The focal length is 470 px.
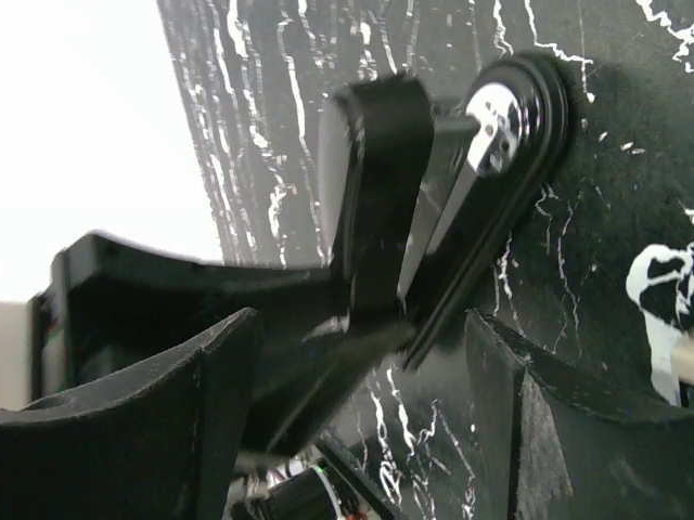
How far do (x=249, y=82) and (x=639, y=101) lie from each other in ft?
1.01

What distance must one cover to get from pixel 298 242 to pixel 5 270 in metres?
0.41

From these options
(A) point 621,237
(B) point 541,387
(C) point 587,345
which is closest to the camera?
(B) point 541,387

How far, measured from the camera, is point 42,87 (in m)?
0.56

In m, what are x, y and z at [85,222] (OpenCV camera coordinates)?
(-0.318, -0.045, 0.599)

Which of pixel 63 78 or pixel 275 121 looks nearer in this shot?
pixel 275 121

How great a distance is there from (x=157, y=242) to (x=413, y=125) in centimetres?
58.0

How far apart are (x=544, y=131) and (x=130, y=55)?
1.959ft

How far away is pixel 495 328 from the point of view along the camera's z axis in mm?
119

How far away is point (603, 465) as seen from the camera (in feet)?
0.18

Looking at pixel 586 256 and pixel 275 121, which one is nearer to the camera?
pixel 586 256

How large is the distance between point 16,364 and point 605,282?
180mm

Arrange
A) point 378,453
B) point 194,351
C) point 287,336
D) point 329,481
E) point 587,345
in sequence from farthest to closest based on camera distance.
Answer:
point 329,481 → point 378,453 → point 287,336 → point 587,345 → point 194,351

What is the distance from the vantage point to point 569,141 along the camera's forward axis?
0.453 ft

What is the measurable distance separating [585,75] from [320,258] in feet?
0.77

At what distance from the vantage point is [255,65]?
348 mm

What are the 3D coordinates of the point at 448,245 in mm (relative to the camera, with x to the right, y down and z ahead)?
(41, -6, 185)

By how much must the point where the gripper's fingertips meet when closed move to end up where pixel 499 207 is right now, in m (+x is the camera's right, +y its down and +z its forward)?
(0.048, -0.037, 0.010)

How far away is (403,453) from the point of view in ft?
1.00

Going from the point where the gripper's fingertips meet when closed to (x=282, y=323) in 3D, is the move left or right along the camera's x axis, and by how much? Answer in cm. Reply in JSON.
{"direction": "left", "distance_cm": 3.2}

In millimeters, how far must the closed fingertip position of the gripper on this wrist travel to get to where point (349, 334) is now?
37

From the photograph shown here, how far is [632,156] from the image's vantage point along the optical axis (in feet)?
0.40

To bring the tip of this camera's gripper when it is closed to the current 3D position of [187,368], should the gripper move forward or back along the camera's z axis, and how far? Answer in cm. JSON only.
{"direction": "back", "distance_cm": 5.1}

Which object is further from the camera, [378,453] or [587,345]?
[378,453]

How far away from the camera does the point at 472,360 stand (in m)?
0.14

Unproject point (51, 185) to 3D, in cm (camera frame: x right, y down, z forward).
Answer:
(-34.6, -8.7, 58.0)

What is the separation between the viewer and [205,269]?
0.19 m
